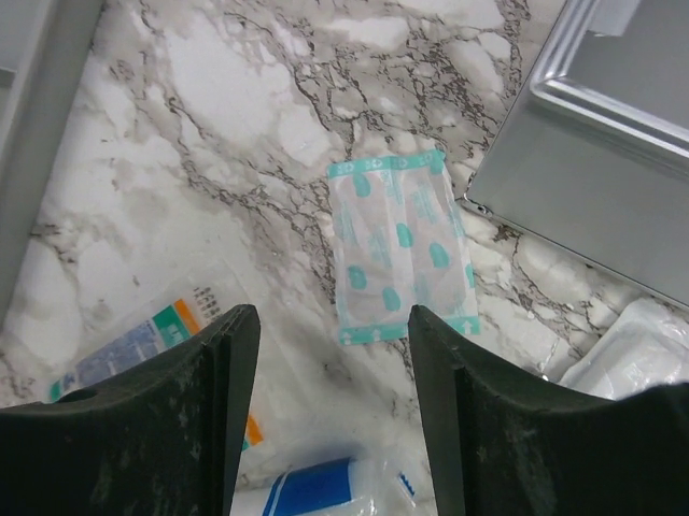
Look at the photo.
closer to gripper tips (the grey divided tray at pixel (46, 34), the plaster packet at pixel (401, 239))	plaster packet
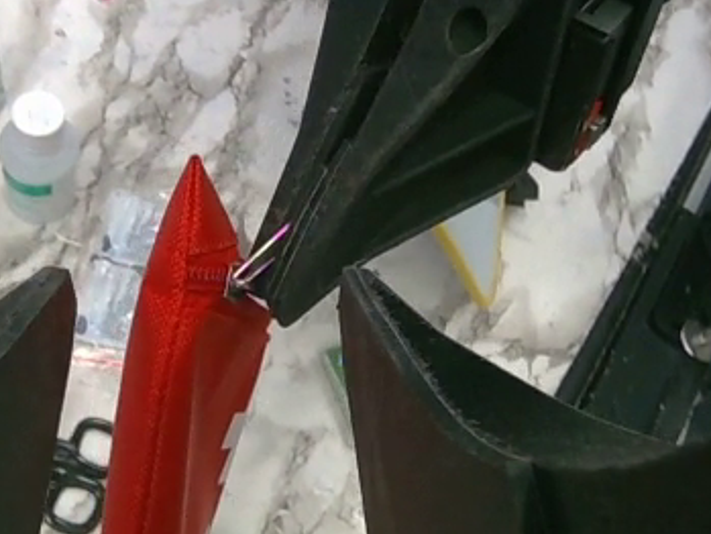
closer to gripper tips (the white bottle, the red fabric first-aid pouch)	red fabric first-aid pouch
